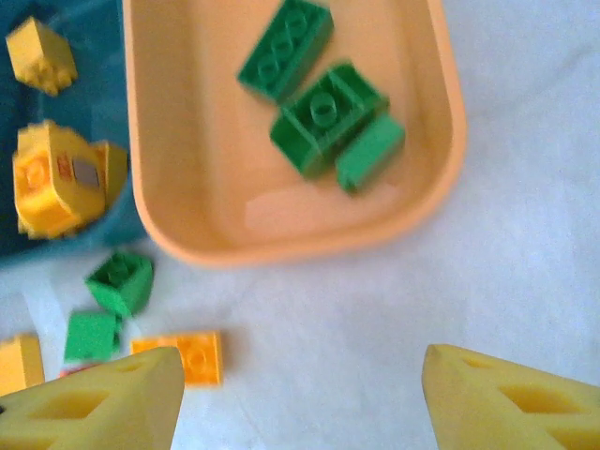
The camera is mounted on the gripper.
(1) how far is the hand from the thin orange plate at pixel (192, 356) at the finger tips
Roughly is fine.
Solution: roughly 0.15 m
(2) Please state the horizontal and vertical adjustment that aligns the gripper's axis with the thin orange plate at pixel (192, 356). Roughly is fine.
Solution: 0.07 m to the left / 0.10 m down
